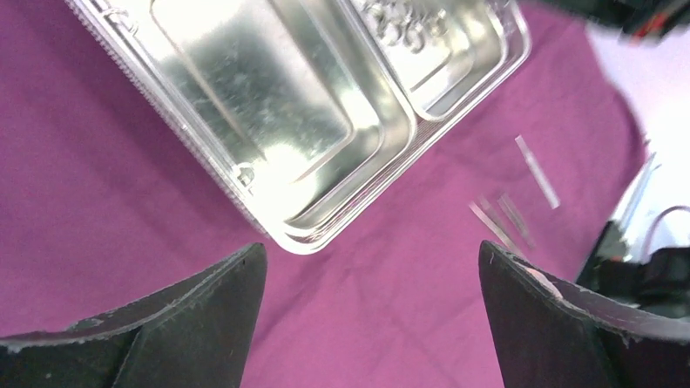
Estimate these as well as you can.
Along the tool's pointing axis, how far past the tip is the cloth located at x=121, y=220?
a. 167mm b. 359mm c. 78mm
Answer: c
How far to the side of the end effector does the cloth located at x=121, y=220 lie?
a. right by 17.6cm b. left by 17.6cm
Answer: b
